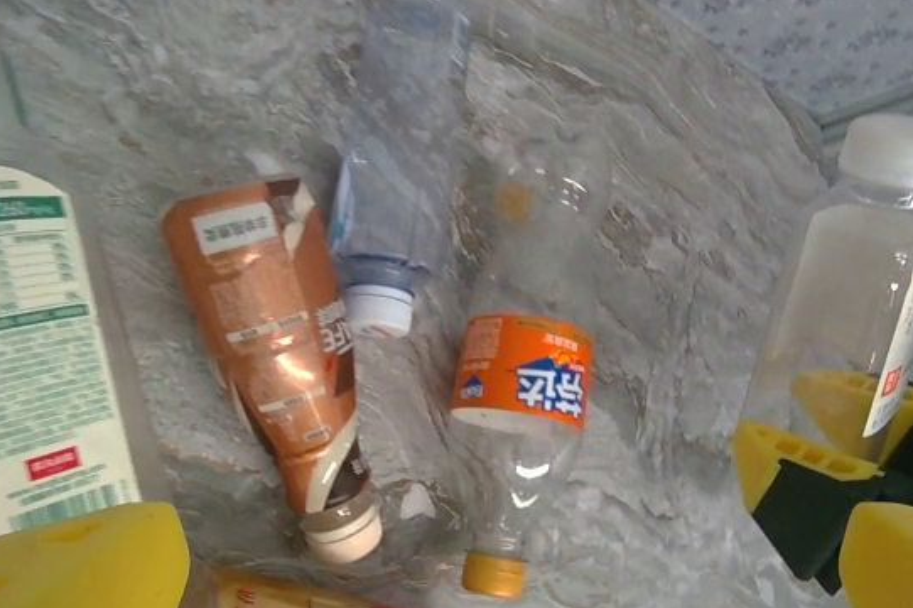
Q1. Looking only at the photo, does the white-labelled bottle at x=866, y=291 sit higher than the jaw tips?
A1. yes

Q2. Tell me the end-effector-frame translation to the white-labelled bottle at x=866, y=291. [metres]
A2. 0.145 m right, 0.044 m down and 0.175 m forward

